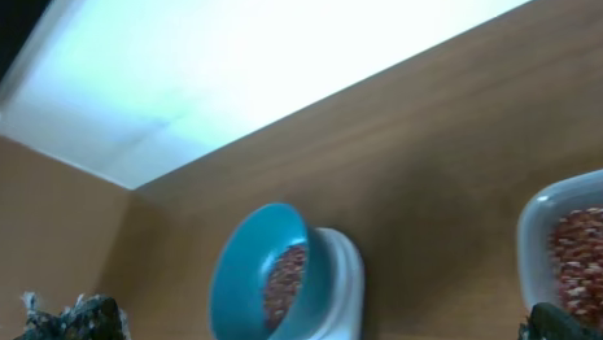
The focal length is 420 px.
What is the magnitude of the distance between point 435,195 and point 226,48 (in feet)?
1.29

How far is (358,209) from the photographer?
1.785 feet

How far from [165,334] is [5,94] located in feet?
1.96

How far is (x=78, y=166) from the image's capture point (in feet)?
3.76

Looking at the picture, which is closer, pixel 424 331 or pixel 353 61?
pixel 424 331

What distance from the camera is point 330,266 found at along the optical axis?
450 mm

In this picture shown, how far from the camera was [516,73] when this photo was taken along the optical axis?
45.8 centimetres

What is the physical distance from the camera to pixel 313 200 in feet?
2.03

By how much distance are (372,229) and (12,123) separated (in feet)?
2.98

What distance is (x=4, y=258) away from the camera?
99.2 cm

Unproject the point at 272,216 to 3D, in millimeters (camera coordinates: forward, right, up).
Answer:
(515, -33, -56)

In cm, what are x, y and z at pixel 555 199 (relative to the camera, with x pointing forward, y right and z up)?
(29.7, 18.7, -2.1)

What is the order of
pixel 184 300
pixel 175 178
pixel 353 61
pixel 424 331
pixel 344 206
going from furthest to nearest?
pixel 175 178
pixel 184 300
pixel 353 61
pixel 344 206
pixel 424 331

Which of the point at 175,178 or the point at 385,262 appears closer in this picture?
the point at 385,262

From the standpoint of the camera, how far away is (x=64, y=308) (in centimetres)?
104.4

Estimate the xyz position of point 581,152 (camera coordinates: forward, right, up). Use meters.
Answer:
(0.368, 0.257, 0.016)

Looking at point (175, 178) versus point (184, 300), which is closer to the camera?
point (184, 300)

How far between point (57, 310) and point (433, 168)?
0.98 m

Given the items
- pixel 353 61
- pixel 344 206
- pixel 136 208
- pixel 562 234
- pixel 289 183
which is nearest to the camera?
pixel 562 234

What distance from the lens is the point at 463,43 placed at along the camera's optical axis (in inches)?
21.26

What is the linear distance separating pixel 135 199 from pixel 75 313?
117.4 centimetres

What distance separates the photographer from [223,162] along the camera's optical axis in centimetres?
88.9

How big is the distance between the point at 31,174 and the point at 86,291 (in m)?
0.32
